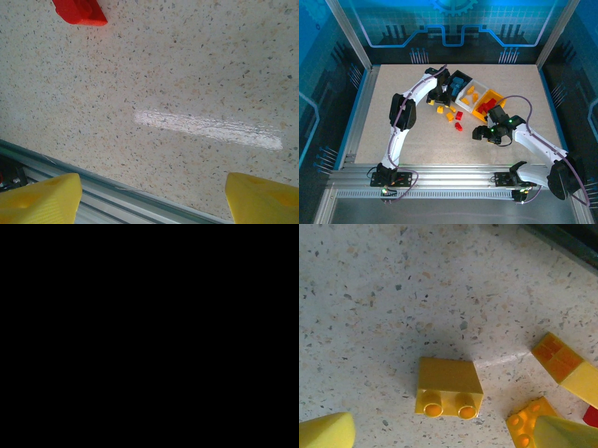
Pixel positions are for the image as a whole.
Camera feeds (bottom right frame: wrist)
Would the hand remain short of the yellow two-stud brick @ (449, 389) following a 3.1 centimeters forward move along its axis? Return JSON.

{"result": false}

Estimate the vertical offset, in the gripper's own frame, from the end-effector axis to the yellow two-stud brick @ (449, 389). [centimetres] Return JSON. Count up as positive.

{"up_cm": 0.6}

